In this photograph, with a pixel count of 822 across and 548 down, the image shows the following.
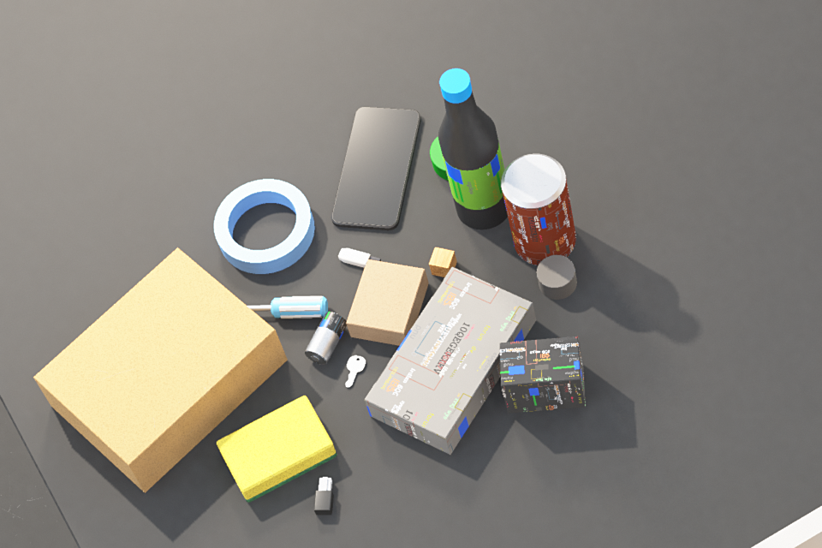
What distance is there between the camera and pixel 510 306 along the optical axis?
7.735 ft

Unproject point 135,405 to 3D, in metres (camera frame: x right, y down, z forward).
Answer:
(-0.279, 0.133, 2.333)

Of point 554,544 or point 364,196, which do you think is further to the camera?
point 364,196

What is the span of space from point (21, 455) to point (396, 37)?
1144 mm

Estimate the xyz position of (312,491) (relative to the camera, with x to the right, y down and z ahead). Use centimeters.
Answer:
(-10.0, 22.0, 232.6)

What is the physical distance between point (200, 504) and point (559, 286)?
16.95 inches

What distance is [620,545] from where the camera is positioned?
224.4cm

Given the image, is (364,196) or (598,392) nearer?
(598,392)

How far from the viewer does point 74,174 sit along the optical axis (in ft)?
8.45

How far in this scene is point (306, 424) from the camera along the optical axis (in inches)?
91.94

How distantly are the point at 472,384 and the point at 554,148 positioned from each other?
318mm

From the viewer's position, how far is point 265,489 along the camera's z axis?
232.4 cm

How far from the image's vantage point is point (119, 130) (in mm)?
2598

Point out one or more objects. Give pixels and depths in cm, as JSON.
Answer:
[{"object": "battery", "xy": [325, 338], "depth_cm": 238.7}]

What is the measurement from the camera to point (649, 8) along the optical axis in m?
2.57

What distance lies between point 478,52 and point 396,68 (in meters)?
0.09

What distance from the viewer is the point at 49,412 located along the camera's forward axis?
7.944 feet
